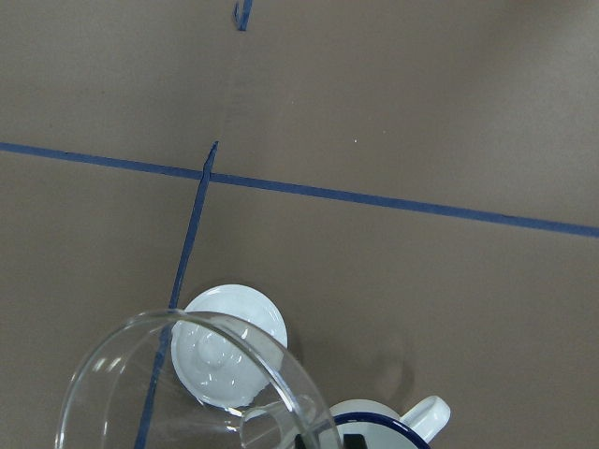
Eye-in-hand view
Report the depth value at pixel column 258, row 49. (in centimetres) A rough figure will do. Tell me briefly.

48 cm, roughly.

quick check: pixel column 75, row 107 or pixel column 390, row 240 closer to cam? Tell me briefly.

pixel column 390, row 240

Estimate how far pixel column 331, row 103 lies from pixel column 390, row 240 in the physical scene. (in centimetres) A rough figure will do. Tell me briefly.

approx 16 cm

